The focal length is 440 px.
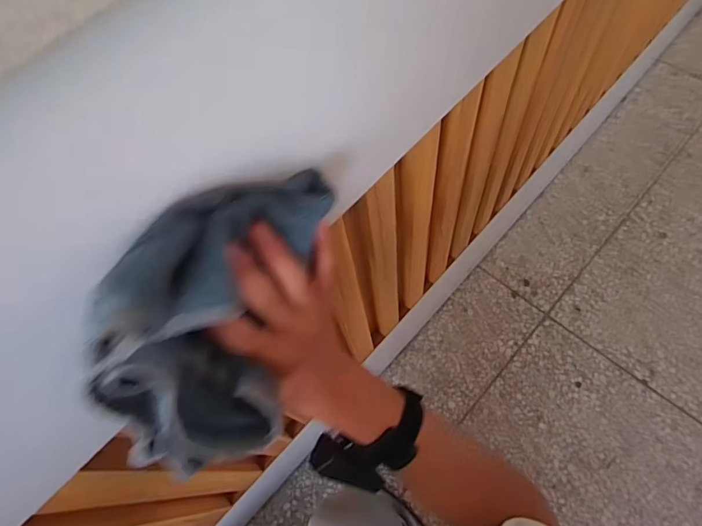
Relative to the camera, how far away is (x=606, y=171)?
1.15 meters

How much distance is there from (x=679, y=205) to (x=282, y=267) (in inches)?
47.52

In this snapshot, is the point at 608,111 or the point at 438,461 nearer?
the point at 438,461

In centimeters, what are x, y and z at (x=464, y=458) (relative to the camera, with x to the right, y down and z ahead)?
(10.8, 18.6, 42.2)

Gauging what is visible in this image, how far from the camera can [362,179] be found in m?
0.35

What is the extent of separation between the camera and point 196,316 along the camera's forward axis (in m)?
0.20

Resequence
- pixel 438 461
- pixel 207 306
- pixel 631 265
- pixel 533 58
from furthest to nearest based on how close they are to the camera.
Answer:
pixel 631 265 → pixel 533 58 → pixel 438 461 → pixel 207 306

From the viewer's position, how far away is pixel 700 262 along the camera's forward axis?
1031 millimetres

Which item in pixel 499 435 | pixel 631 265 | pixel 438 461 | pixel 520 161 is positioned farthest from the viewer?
pixel 631 265

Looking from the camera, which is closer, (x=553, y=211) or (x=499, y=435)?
(x=499, y=435)

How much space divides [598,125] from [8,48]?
1.37m

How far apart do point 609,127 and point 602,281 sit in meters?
0.46

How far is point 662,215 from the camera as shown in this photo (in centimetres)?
109.9

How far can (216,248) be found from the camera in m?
0.21

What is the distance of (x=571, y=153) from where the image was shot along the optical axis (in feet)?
3.87

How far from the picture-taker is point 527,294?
3.342ft

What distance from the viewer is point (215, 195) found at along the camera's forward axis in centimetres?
22.4

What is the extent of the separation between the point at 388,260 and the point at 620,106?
107.2 cm

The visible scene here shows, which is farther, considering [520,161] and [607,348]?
[607,348]

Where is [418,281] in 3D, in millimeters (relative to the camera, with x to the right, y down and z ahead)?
(112, 30, 733)

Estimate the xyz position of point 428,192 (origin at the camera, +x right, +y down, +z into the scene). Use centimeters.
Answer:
(8.7, -7.9, 49.9)

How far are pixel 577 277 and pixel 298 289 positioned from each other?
91.9cm

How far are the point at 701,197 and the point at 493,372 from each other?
0.72 meters
